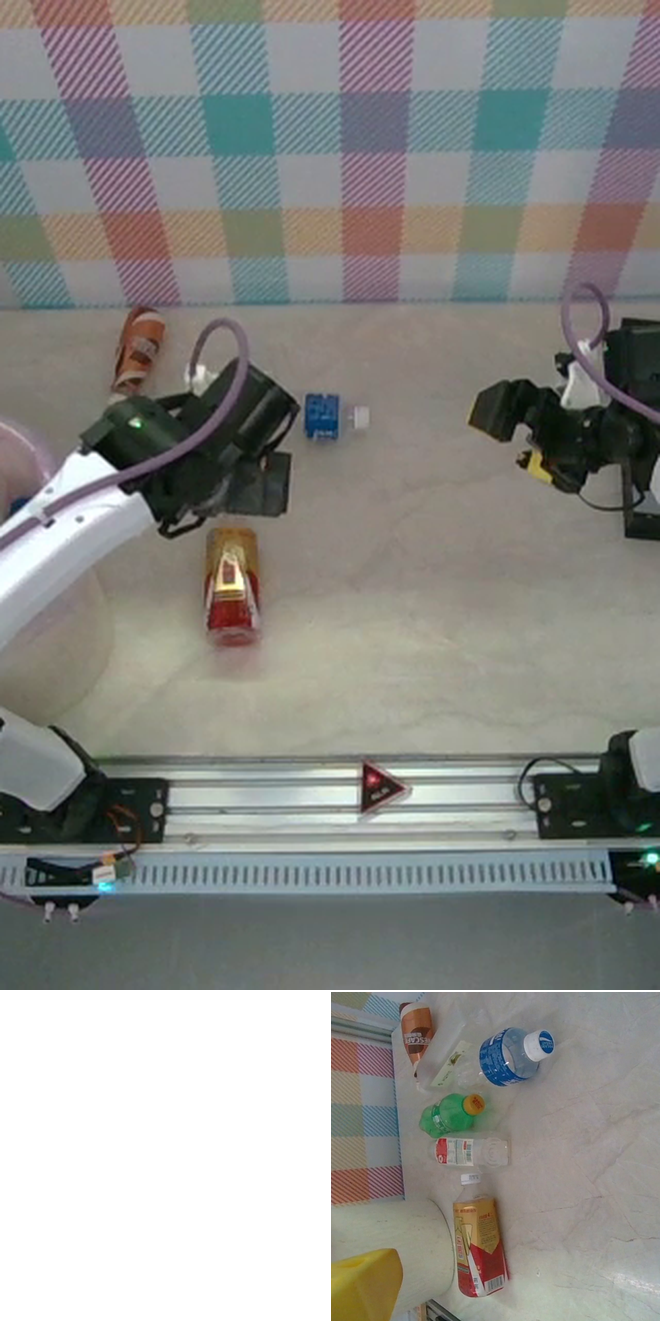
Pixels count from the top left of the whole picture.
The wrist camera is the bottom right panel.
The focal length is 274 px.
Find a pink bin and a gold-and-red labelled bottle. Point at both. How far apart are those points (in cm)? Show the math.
Pink bin: at (385, 1235), depth ≈ 50.0 cm
Gold-and-red labelled bottle: at (478, 1249), depth ≈ 39.7 cm
Difference in the image plane ≈ 19.2 cm
Depth difference = 50.0 - 39.7 = 10.3 cm
Total distance = √(difference in the image plane² + depth difference²) = √(19.2² + 10.3²) = 21.8 cm
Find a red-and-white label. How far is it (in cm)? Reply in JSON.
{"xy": [469, 1150], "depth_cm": 37.9}
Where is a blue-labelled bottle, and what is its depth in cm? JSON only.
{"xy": [509, 1056], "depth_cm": 31.5}
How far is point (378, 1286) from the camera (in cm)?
8.0
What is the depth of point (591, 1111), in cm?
30.4
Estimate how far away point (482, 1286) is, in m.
0.39
